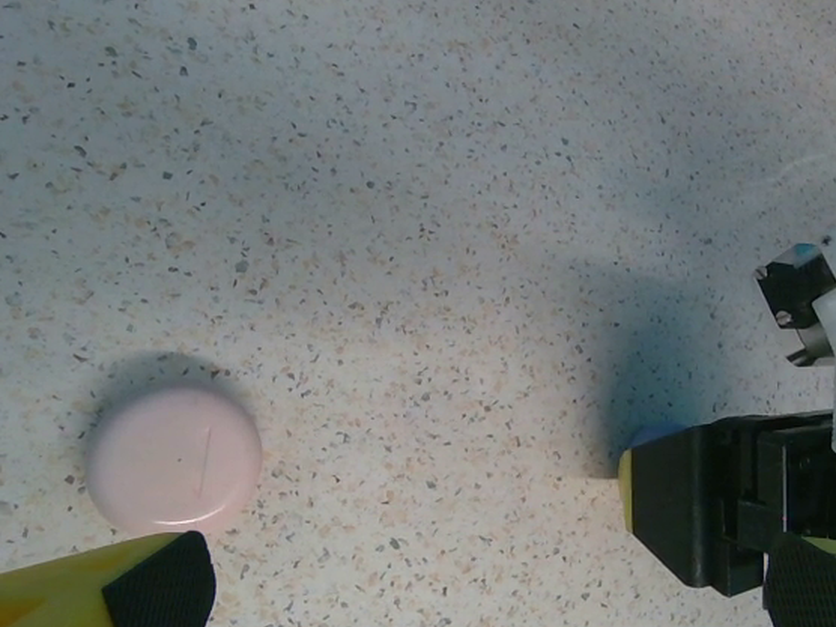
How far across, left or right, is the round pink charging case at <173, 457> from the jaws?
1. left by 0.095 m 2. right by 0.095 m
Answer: 1
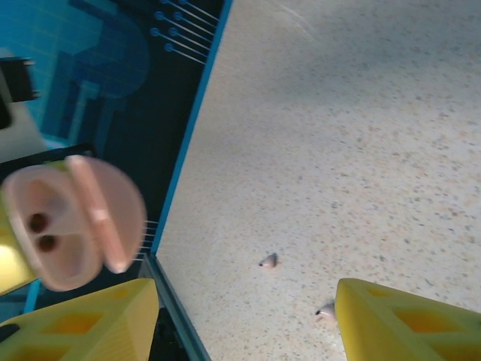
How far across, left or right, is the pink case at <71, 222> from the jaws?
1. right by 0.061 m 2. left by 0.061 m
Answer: 2
